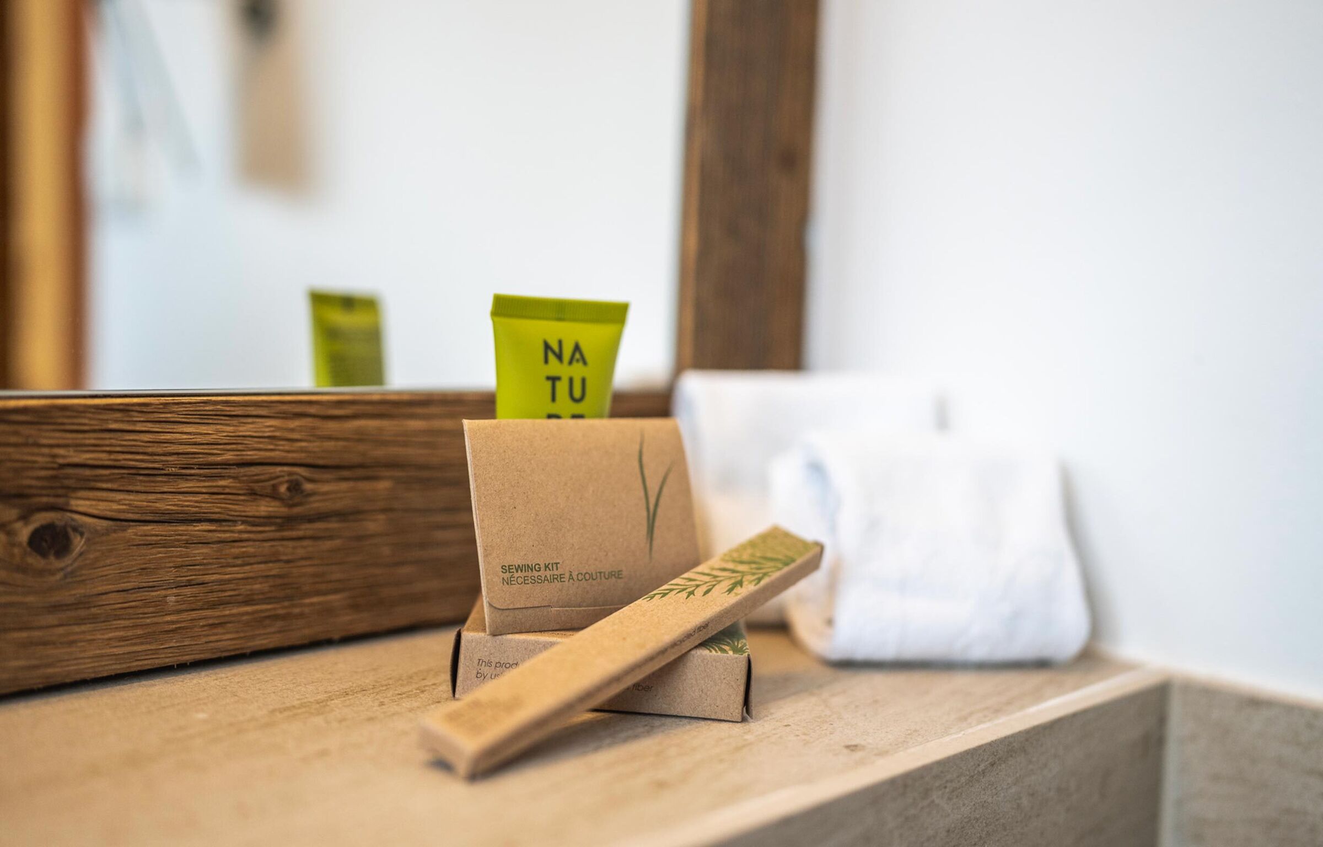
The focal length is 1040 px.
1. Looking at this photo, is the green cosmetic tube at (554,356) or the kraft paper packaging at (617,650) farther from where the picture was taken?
The green cosmetic tube
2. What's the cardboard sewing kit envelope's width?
55 millimetres
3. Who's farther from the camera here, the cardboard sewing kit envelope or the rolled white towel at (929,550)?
The rolled white towel
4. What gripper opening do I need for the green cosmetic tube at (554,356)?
39 millimetres
